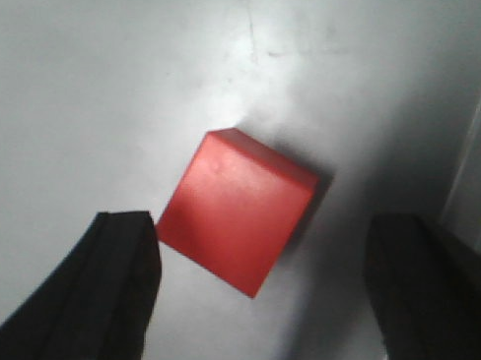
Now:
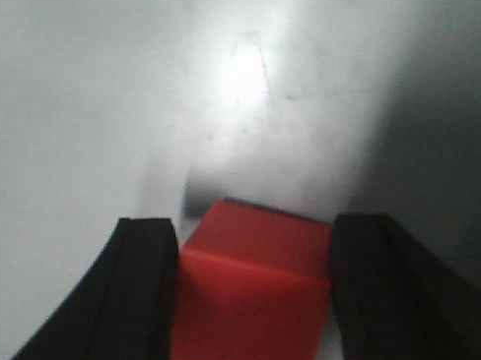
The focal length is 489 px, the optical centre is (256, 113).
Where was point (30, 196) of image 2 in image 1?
[34, 129]
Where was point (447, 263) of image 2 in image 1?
[393, 204]
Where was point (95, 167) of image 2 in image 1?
[96, 106]
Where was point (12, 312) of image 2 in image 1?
[5, 236]
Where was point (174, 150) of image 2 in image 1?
[168, 95]
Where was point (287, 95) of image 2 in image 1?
[269, 52]
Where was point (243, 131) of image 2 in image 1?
[229, 81]
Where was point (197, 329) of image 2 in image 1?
[179, 222]
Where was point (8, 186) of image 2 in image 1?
[16, 119]
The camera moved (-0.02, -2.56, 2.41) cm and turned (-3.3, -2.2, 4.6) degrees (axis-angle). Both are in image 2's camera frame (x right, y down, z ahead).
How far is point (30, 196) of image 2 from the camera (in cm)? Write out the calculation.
Match in image 1: (34, 129)
Lens distortion: small
Without the rotation = (34, 129) rotated by (3.3, 2.2, -4.6) degrees = (57, 118)
Parallax in y = 118 - 196 = -78 px
Pixels from centre = 118 - 113 = 5 px
Depth = (focal length * move down - pixels from centre * move ahead) / parallax = (489 * (-2.56) - 5 * 2.41) / (-78) = (-1251.84 - 12.05) / (-78) = -1263.89 / (-78) = 16.2 cm
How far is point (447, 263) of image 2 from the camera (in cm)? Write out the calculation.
Match in image 1: (393, 204)
Lens distortion: small
Without the rotation = (393, 204) rotated by (3.3, 2.2, -4.6) degrees = (418, 164)
Parallax in y = 164 - 263 = -99 px
Pixels from centre = 164 - 113 = 51 px
Depth = (focal length * move down - pixels from centre * move ahead) / parallax = (489 * (-2.56) - 51 * 2.41) / (-99) = (-1251.84 - 122.91) / (-99) = -1374.75 / (-99) = 13.9 cm
